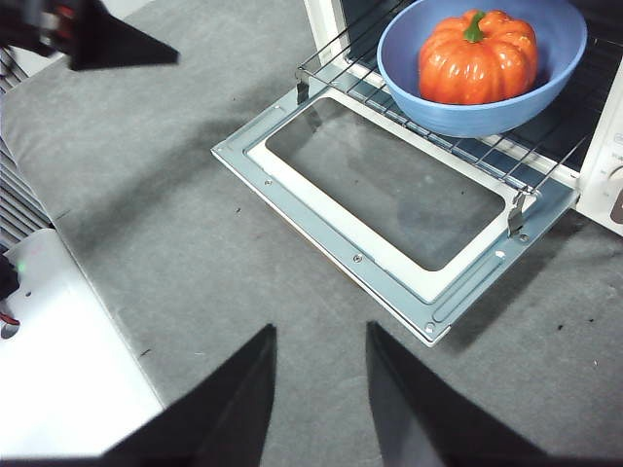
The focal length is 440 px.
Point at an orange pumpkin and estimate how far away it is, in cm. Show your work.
Pixel: (479, 57)
Opposite edges: (420, 56), (536, 56)
Apparent size = 536 - 420 = 116 px
True size ~ 7.8 cm
Depth = focal length * true size / apparent size = 440 * 7.8 / 116 = 29.6 cm
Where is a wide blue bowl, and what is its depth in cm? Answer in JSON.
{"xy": [559, 24], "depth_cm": 29.9}
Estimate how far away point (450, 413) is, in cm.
7.7
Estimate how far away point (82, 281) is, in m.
0.438
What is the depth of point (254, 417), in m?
0.096
